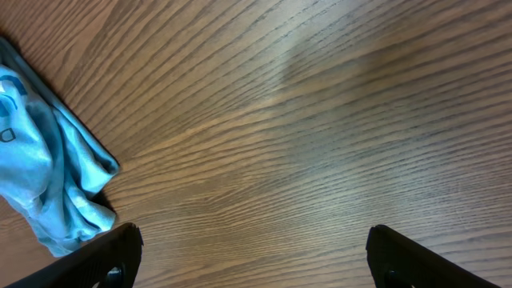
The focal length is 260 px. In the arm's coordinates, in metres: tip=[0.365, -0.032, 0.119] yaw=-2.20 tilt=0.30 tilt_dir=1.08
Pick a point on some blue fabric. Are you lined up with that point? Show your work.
Blue fabric: pixel (58, 166)
Where the gripper would land: (302, 117)
Gap right in the image: about -0.256 m
Gap up in the image: about -0.077 m
Image right, in the arm's axes = (cos(yaw), sin(yaw)) = (cos(-2.20), sin(-2.20)) = (-0.589, -0.808)
Image up, in the arm's axes = (-sin(yaw), cos(yaw)) = (0.808, -0.589)
Move = gap right * image right + gap up * image up = -0.256 * (-0.589, -0.808) + (-0.077) * (0.808, -0.589) = (0.089, 0.252) m
Target = tip + move = (0.365, -0.032) + (0.089, 0.252) = (0.454, 0.220) m
Distance to move = sqrt(0.089^2 + 0.252^2) = 0.267 m
Lined up (within 0.02 m)? 0.267 >= 0.02, so no
